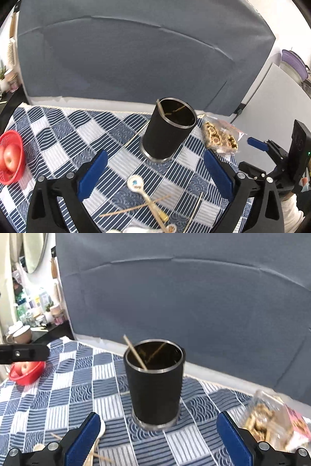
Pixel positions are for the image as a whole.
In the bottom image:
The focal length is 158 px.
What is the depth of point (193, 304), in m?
0.368
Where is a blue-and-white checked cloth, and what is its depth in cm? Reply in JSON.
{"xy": [182, 457], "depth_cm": 27.4}
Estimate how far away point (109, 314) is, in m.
0.538
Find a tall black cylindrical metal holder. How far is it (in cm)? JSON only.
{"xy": [154, 385], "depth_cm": 24.6}
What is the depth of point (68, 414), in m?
0.355
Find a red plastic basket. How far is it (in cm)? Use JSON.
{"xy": [27, 375], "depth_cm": 40.2}
